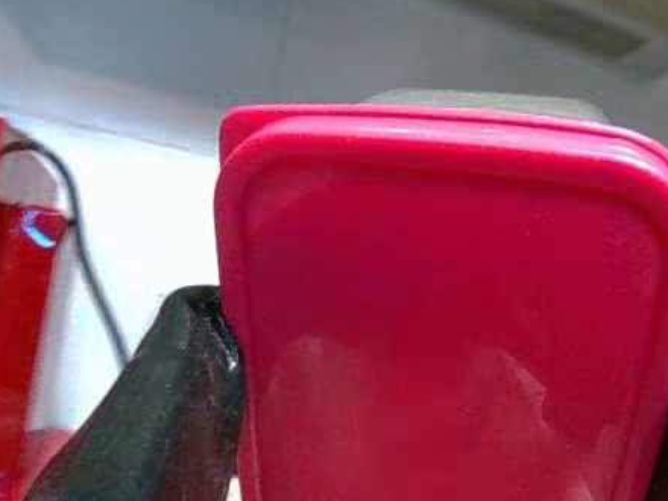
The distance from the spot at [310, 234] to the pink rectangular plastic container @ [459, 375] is 2.6cm.
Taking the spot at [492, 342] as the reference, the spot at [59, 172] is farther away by 37.2cm.
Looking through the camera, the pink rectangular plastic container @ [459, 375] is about 7.8cm away.
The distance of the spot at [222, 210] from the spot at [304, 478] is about 4.3cm.
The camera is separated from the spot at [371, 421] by 8.5cm.
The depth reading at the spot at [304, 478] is 9.2cm.
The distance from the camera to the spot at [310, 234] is 7.8cm.
